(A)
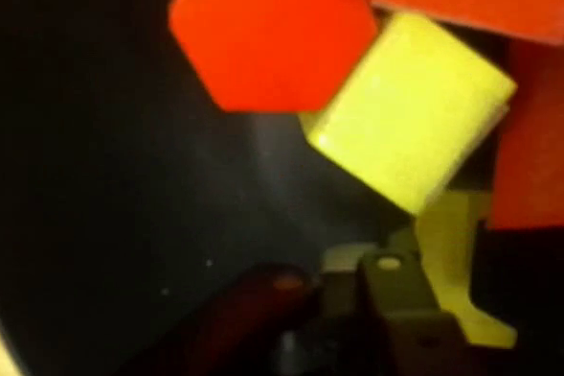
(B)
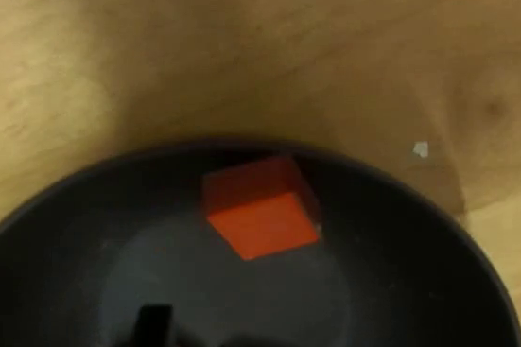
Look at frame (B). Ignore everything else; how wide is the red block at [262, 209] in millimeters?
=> 32 millimeters
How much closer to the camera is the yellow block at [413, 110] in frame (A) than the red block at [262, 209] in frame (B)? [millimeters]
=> 64 millimeters
